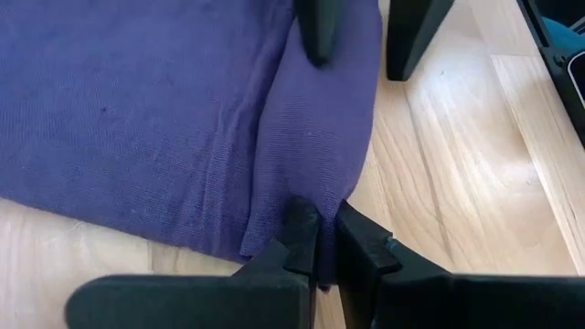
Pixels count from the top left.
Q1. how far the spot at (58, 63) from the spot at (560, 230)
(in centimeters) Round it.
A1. 23

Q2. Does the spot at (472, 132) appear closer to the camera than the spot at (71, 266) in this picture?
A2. no

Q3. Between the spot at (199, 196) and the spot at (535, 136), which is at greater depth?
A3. spot at (535, 136)

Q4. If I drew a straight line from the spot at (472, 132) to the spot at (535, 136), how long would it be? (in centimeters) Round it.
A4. 4

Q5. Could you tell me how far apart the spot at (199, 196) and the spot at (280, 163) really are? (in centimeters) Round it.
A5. 3

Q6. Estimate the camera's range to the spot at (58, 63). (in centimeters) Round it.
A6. 11

